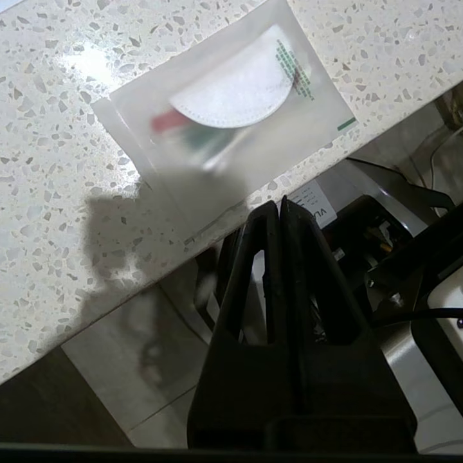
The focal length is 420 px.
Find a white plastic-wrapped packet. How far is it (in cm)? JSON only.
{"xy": [222, 118], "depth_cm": 18.6}
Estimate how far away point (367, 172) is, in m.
0.856
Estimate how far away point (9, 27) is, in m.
0.171
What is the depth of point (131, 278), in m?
0.186
